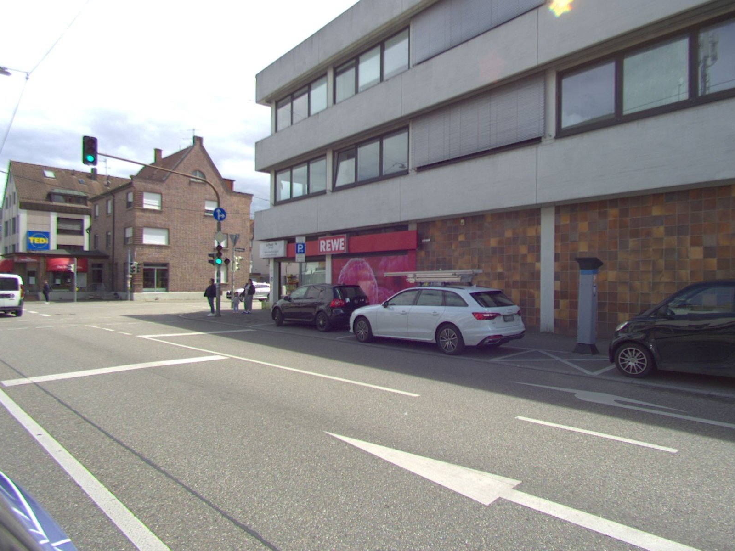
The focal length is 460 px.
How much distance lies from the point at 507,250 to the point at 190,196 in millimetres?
35658

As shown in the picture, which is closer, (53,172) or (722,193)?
(722,193)

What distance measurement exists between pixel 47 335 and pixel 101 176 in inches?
2314

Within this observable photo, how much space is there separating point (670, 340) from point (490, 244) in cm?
730

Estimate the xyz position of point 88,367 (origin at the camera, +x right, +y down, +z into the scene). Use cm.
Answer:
(-479, 154, 814)

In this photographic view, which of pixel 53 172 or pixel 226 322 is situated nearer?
pixel 226 322

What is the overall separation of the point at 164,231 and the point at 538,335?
3652 centimetres

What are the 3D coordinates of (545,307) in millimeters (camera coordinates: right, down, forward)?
(4912, 862, 12431)

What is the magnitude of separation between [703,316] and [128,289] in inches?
1587

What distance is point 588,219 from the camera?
11543 millimetres

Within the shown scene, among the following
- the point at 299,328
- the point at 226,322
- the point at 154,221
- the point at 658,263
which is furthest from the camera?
the point at 154,221

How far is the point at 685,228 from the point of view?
32.4 ft

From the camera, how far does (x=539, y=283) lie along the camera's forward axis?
1259 cm

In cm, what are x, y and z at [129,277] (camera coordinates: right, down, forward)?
(-1955, 18, 3861)

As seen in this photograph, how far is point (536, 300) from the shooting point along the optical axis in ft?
41.5

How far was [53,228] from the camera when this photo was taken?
177ft

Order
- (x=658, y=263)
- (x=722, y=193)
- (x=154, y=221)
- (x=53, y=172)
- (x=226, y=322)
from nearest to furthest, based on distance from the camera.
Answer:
(x=722, y=193)
(x=658, y=263)
(x=226, y=322)
(x=154, y=221)
(x=53, y=172)

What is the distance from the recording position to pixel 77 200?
58123 mm

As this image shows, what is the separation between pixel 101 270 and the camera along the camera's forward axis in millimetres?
43505

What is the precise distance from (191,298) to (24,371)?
117ft

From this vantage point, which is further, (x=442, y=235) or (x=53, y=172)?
(x=53, y=172)

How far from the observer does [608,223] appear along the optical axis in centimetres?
1112

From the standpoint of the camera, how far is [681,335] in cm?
660
